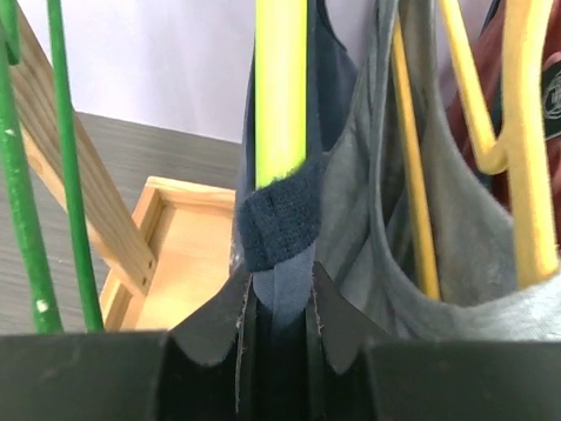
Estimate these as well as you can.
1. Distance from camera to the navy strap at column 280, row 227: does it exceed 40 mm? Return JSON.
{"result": true}
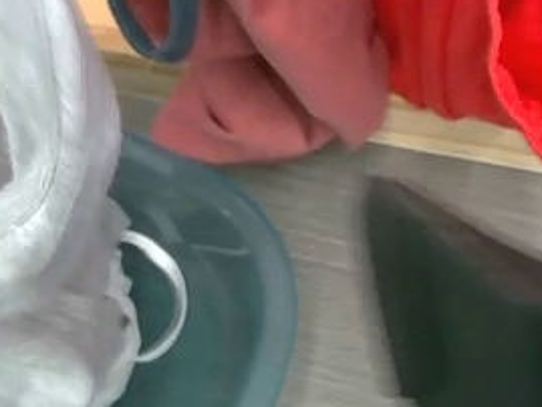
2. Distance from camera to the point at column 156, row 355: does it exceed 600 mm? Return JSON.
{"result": false}
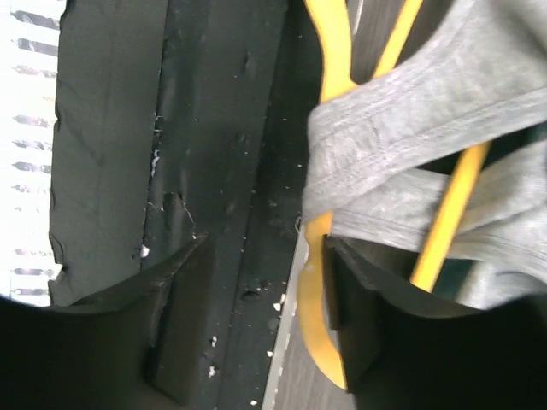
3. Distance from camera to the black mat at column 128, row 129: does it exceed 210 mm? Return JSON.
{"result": false}
